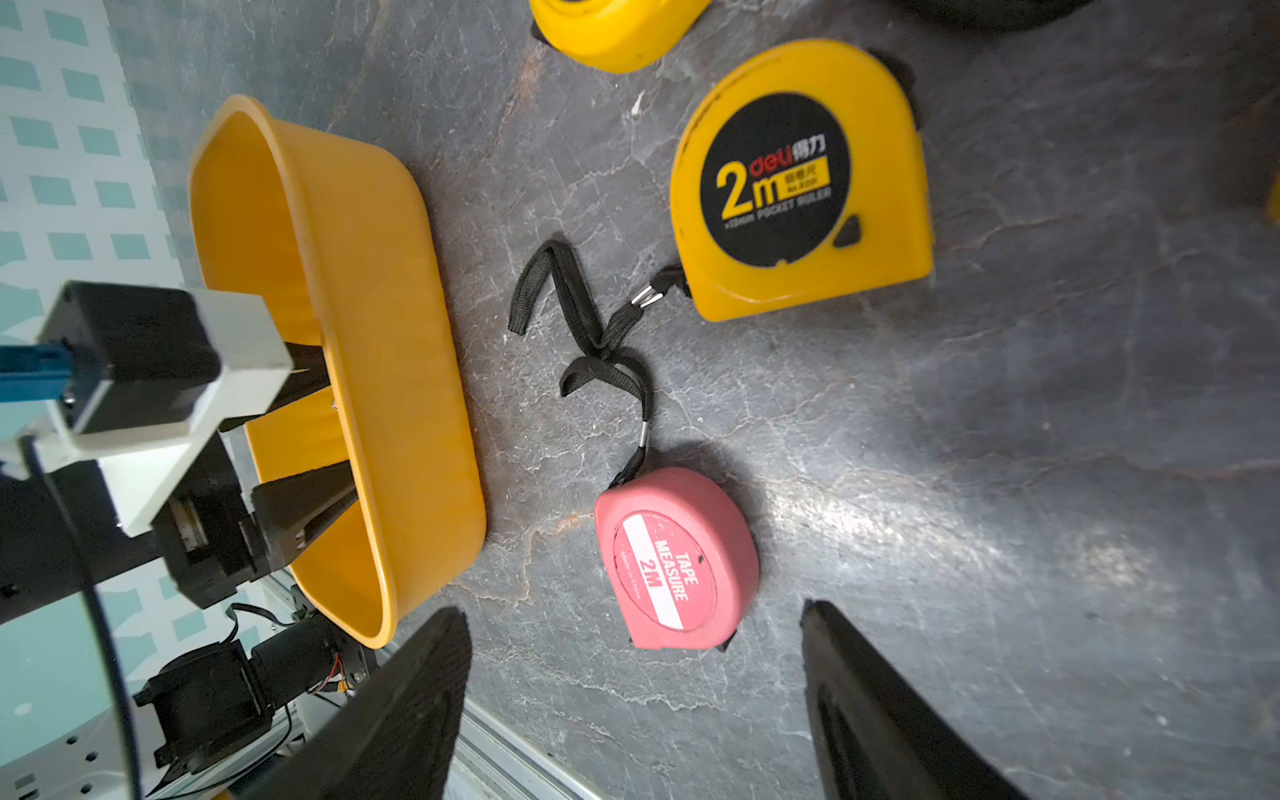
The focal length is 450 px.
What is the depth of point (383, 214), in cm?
20.6
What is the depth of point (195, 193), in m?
0.248
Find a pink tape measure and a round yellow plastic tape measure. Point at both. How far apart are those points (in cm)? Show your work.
Pink tape measure: at (677, 548), depth ≈ 15.4 cm
Round yellow plastic tape measure: at (797, 176), depth ≈ 10.2 cm
Offset across the image ≈ 9.8 cm
Depth offset = 15.4 - 10.2 = 5.2 cm
Distance = √(offset across the image² + depth offset²) = √(9.8² + 5.2²) = 11.1 cm
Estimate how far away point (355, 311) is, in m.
0.190
